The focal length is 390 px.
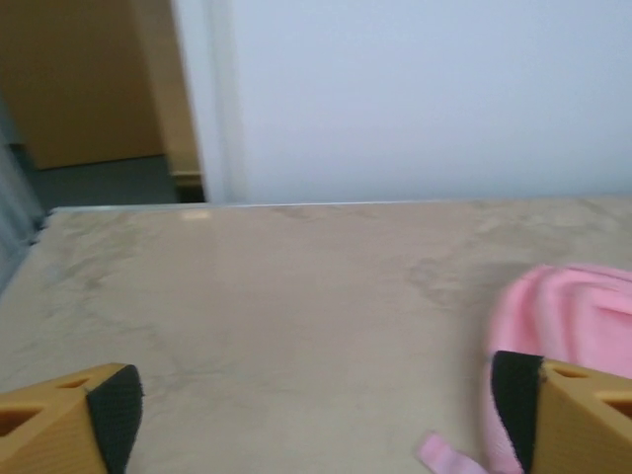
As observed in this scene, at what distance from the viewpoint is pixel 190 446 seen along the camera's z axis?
0.309 m

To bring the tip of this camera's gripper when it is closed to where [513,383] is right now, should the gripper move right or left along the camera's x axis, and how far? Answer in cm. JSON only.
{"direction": "right", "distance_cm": 4.5}

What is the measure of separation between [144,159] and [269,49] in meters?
1.746

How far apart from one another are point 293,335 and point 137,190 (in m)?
1.663

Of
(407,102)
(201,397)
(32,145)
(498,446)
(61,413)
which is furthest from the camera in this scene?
(32,145)

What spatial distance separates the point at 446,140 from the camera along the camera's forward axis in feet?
1.888

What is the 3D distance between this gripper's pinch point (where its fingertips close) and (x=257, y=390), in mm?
279

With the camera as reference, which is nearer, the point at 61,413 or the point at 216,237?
the point at 61,413

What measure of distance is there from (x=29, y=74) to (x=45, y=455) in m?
2.066

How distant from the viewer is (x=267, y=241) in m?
0.495

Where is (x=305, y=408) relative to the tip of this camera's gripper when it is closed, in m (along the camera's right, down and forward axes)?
(-0.006, 0.118, 0.242)

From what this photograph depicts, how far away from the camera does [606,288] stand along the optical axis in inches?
14.27

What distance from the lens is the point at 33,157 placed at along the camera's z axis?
1.848 metres

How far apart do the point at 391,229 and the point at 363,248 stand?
5.6 cm

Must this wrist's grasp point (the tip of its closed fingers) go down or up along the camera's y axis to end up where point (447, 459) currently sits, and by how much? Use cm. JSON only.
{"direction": "down", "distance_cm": 14.6}

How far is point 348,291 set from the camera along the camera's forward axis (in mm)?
436

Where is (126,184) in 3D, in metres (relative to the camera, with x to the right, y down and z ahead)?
(-0.891, -0.242, 1.842)

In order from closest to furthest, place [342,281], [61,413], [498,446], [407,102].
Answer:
1. [61,413]
2. [498,446]
3. [342,281]
4. [407,102]

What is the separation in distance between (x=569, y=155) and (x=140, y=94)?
1755 millimetres

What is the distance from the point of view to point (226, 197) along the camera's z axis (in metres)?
0.625

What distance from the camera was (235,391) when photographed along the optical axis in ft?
1.133

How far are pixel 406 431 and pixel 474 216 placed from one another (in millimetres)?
331

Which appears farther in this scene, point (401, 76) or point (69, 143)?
point (69, 143)

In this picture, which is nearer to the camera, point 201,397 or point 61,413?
point 61,413

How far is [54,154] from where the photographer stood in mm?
1867

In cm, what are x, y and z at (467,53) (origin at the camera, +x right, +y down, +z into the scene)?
(20.0, -23.3, 49.1)

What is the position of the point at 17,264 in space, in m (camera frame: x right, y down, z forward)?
(-0.355, 0.036, 0.458)
